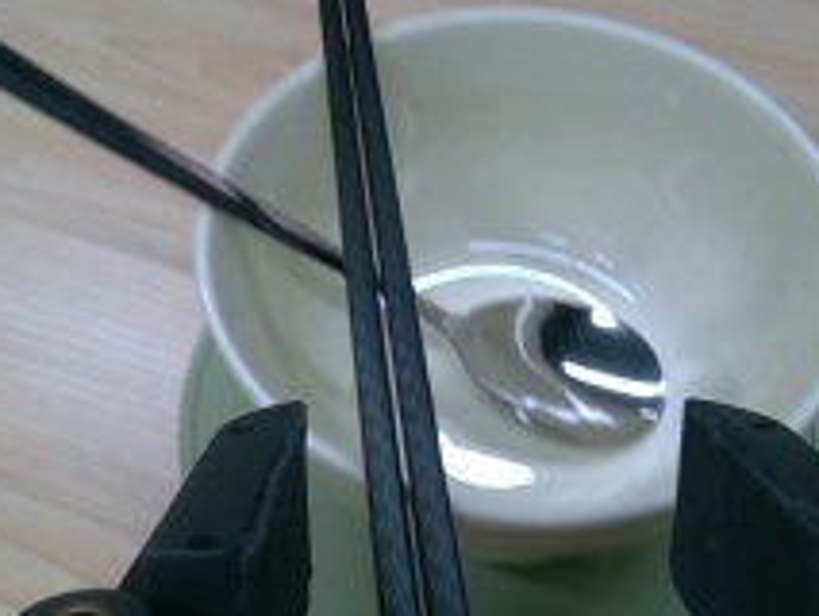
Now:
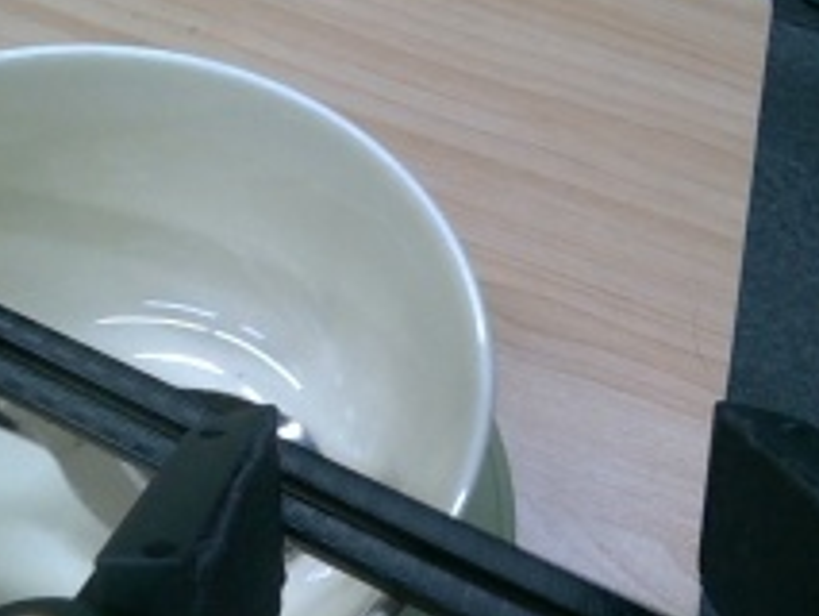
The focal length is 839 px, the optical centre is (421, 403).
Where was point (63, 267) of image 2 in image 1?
[439, 203]
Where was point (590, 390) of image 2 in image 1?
out of view
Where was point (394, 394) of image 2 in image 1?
[738, 291]
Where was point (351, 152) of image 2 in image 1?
[707, 81]
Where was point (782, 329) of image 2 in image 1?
out of view
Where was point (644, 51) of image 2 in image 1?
out of view
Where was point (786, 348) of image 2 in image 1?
out of view
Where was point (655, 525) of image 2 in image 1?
out of view
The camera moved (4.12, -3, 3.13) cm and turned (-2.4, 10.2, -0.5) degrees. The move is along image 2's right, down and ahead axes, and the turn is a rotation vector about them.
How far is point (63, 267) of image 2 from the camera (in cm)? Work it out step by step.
In image 1: (439, 203)
Lens distortion: small
Corrected for the turn = (439, 203) rotated by (2.4, -10.2, 0.5) degrees = (290, 162)
Shift in x = 290 - 63 = 227 px
Pixels from centre = 290 - 421 = -131 px
Depth = (focal length * move right - pixels from centre * move ahead) / shift = (839 * 4.12 - (-131) * 3.13) / 227 = (3456.68 - (-410.03)) / 227 = 3866.71 / 227 = 17.0 cm
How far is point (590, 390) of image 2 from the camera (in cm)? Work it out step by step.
In image 1: out of view, so can't triangulate
Estimated depth ~ 21.5 cm
